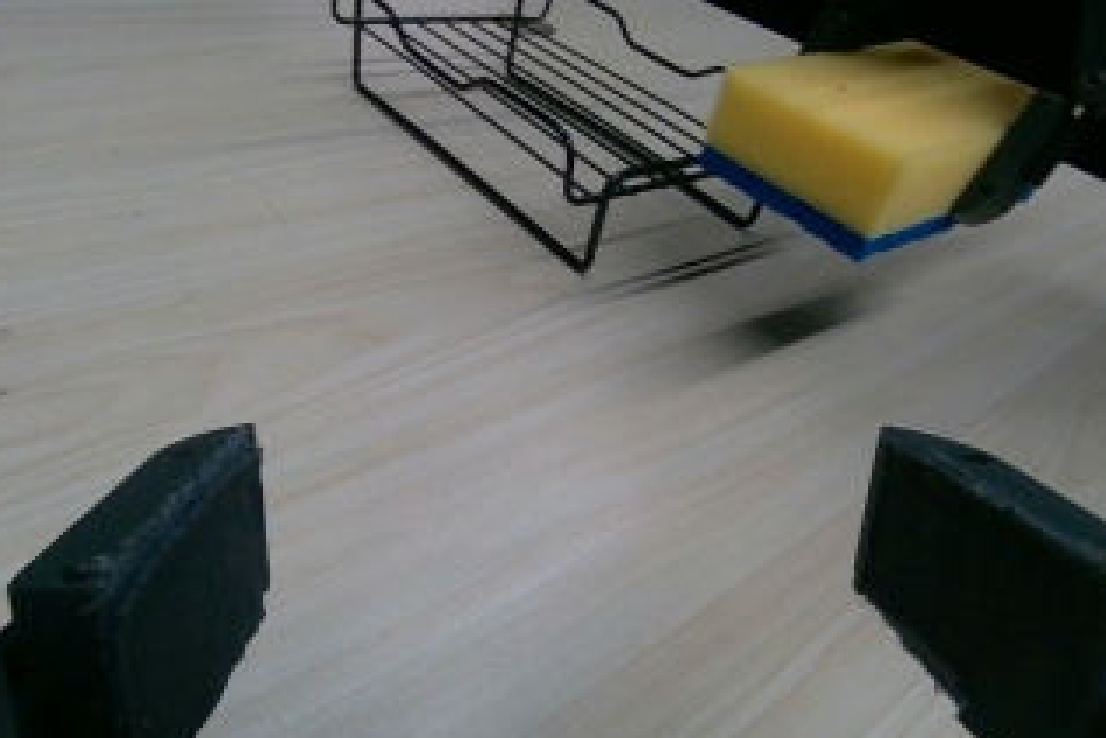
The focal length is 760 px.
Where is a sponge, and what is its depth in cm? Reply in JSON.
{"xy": [855, 134], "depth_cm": 21.1}
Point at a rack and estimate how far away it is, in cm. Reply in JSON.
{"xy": [596, 127], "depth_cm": 42.1}
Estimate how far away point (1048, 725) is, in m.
0.070
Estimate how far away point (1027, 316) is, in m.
0.351
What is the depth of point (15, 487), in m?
0.196
